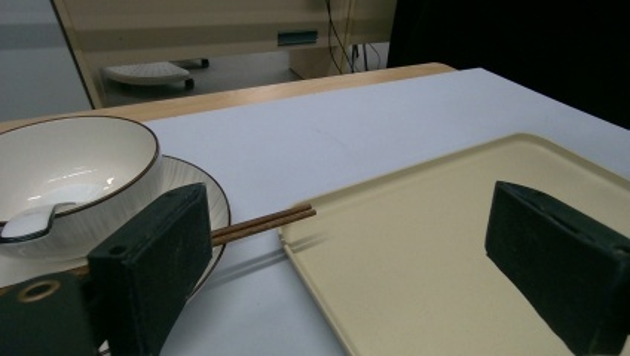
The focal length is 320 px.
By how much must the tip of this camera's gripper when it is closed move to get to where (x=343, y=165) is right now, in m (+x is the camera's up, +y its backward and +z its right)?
(0.021, -0.234, 0.021)

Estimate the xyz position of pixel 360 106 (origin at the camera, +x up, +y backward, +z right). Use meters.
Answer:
(0.104, -0.464, 0.065)

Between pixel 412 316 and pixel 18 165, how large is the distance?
0.286 meters

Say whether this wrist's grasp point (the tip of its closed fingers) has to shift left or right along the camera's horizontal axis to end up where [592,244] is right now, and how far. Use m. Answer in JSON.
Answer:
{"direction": "right", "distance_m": 0.044}

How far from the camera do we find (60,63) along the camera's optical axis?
1.073 m

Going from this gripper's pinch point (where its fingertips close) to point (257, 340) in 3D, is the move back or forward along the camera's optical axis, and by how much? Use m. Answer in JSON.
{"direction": "forward", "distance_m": 0.083}

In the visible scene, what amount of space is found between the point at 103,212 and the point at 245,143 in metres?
0.196

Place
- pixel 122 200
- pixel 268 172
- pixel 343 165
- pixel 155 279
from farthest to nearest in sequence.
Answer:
pixel 343 165 → pixel 268 172 → pixel 122 200 → pixel 155 279

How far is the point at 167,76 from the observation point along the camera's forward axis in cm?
163.7

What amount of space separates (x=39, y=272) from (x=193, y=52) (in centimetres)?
126.3

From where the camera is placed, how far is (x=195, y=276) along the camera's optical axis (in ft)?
0.273

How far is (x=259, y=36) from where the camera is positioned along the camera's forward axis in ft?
4.563

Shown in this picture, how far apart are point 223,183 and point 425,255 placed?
19.1 centimetres

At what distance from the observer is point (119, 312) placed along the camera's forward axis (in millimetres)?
60

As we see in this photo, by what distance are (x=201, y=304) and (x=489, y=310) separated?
0.197 meters

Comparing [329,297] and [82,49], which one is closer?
[329,297]

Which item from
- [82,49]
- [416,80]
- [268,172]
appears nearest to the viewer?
[268,172]

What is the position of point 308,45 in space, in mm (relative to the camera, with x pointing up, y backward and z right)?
(626, -1511, -33)

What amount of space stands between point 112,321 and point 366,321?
6.99 inches

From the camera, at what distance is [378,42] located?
5.246ft

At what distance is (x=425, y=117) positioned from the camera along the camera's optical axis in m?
0.454

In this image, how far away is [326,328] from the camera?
20.7cm

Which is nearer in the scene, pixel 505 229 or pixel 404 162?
pixel 505 229

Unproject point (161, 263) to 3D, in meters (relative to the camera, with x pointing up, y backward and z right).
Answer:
(-0.018, -0.068, -0.033)

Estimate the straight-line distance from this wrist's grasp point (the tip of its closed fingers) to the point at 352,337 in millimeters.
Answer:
127

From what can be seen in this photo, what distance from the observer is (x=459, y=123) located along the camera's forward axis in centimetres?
45.0

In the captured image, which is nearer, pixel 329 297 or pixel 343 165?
pixel 329 297
